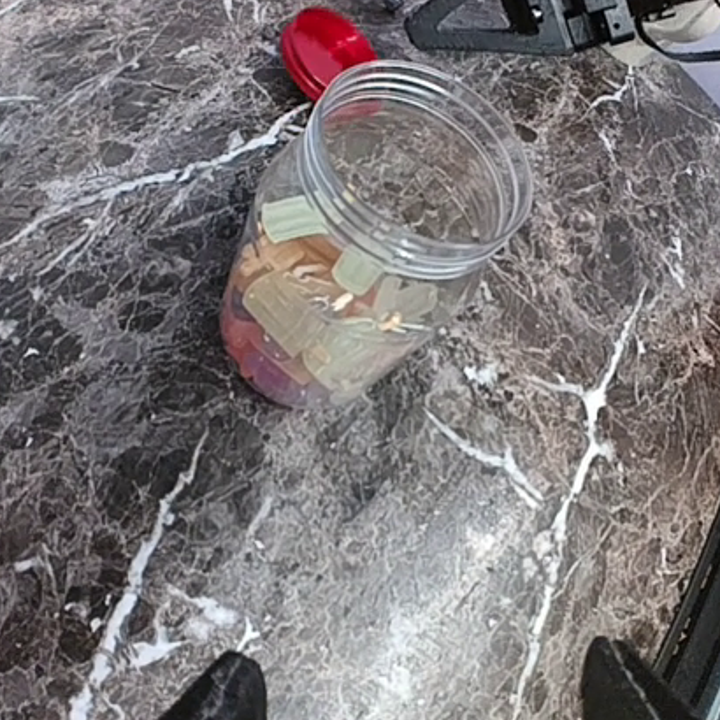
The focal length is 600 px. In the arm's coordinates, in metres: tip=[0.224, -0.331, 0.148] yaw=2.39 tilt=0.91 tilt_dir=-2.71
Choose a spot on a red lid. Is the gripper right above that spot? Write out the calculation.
Red lid: at (324, 44)
Spot straight below the gripper: (268, 633)
Error right in the image ≈ -0.002 m
Error up in the image ≈ 0.289 m
Image right, in the arm's axes = (cos(yaw), sin(yaw)) = (cos(2.39), sin(2.39)) = (-0.731, 0.683)
Image up, in the arm's axes = (-sin(yaw), cos(yaw)) = (-0.683, -0.731)
Move = error right × image right + error up × image up = -0.002 × (-0.731, 0.683) + 0.289 × (-0.683, -0.731) = (-0.196, -0.213) m
New position = tip + move = (0.224, -0.331) + (-0.196, -0.213) = (0.028, -0.544) m
Distance to move = √((-0.196)² + (-0.213)²) = 0.289 m
Lined up (within 0.02 m)? 0.289 ≥ 0.02, so no
